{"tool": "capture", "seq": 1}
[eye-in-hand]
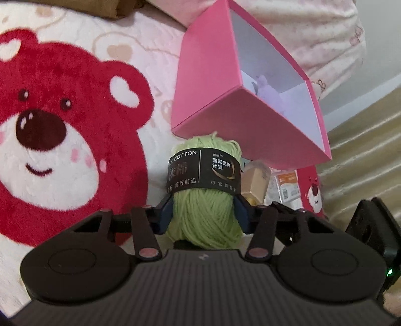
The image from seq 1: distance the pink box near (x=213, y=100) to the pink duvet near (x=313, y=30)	0.35 m
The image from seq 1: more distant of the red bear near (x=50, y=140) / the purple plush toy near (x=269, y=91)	The purple plush toy
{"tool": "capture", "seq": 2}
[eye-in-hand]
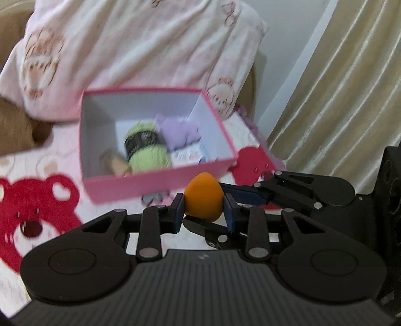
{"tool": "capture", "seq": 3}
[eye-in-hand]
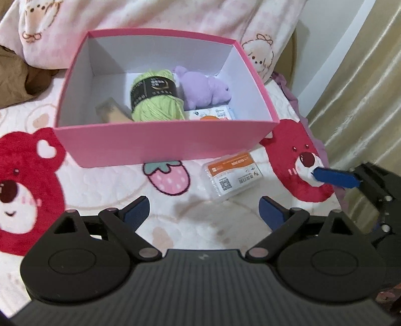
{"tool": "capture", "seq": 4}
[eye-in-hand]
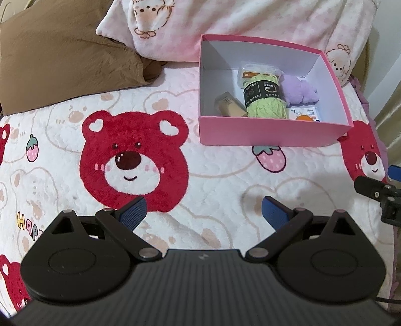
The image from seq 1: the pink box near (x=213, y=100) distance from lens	0.15 m
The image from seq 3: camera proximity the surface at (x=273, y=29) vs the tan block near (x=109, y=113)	The tan block near (x=109, y=113)
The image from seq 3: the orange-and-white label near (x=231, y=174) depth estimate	0.27 m
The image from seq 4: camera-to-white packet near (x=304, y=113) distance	0.34 m
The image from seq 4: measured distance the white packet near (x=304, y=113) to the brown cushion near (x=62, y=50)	0.57 m
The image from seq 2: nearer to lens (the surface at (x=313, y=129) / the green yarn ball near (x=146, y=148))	The green yarn ball near (x=146, y=148)
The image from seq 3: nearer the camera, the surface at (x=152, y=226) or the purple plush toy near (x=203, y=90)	The surface at (x=152, y=226)
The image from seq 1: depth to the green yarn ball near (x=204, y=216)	0.13 m
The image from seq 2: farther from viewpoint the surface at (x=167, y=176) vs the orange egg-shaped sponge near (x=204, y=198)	The surface at (x=167, y=176)
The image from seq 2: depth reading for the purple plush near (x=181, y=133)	0.43 m
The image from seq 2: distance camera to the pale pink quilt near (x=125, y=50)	0.32 m
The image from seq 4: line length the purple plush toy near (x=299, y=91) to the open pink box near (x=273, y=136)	0.15 m
